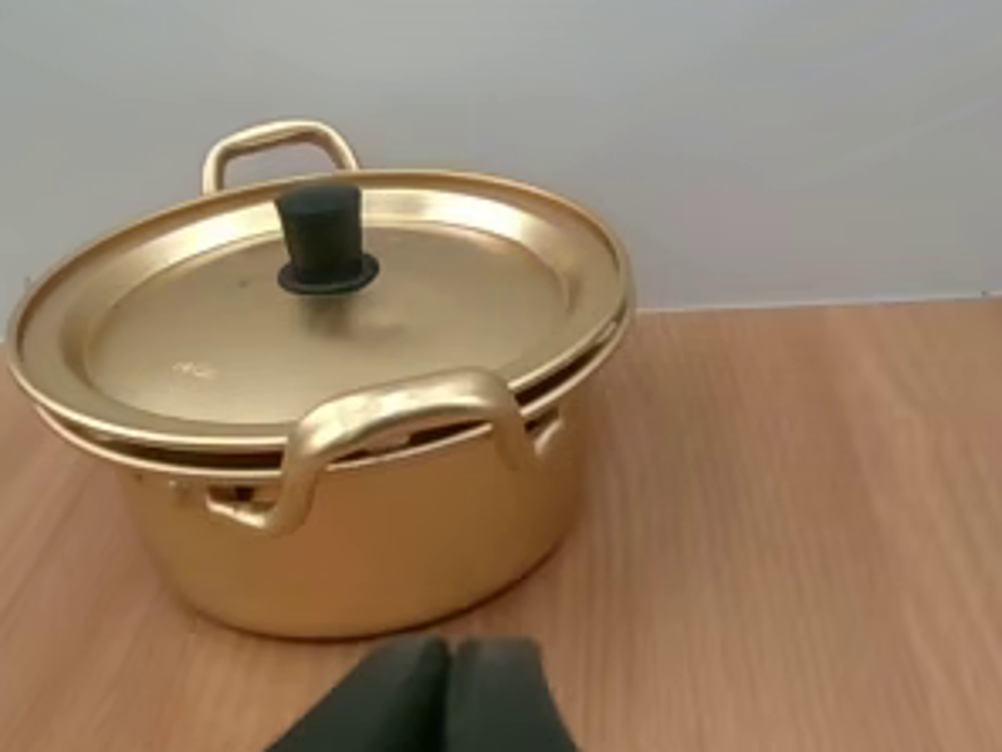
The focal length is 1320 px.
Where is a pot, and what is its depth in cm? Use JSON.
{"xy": [357, 516], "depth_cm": 31.8}
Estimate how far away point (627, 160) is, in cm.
47.9
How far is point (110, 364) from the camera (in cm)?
33.3
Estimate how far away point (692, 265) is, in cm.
49.9
